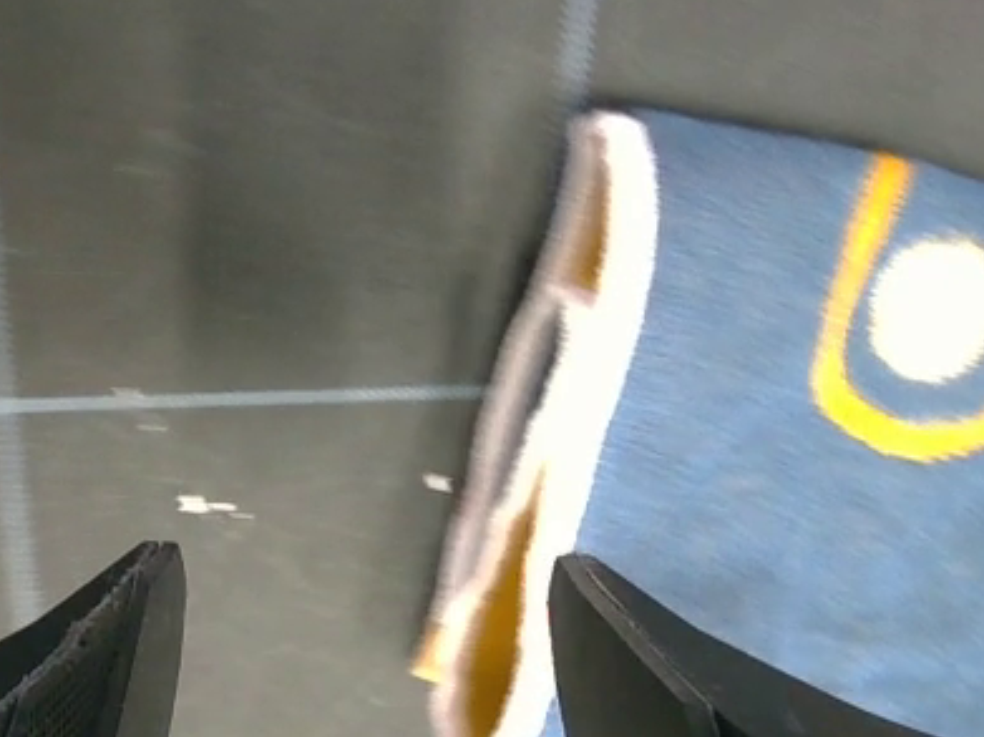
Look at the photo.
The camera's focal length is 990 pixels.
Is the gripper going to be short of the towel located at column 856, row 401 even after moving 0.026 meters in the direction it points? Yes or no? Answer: yes
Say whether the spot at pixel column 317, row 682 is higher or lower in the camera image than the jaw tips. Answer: lower
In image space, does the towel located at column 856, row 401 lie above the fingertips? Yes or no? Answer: yes
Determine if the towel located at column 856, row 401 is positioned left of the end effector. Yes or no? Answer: no
